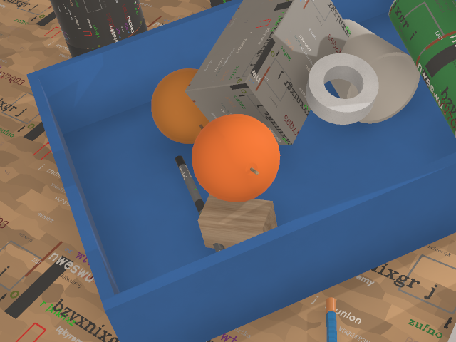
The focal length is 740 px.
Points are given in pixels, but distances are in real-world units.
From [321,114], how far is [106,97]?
0.236m

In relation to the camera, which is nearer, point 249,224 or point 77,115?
point 249,224

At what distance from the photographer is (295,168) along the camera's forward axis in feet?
2.107

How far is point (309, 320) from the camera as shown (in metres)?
0.532

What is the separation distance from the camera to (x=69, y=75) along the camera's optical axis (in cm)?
69.6

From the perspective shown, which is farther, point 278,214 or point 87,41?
point 87,41

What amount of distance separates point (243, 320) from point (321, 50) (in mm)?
239

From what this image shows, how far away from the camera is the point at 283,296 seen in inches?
21.07

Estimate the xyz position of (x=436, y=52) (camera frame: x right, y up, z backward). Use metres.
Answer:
(0.166, 0.094, -0.590)

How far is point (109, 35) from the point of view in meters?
0.759

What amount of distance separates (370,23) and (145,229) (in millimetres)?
338

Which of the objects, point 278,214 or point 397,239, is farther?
point 278,214

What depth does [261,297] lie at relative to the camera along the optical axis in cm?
52.6

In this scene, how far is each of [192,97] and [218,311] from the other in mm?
185

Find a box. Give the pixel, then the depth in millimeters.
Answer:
(268,63), 579 millimeters

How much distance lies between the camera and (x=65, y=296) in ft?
1.926

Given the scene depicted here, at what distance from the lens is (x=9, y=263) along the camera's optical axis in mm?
623

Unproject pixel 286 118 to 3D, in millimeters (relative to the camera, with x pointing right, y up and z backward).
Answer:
(46, 42, -593)
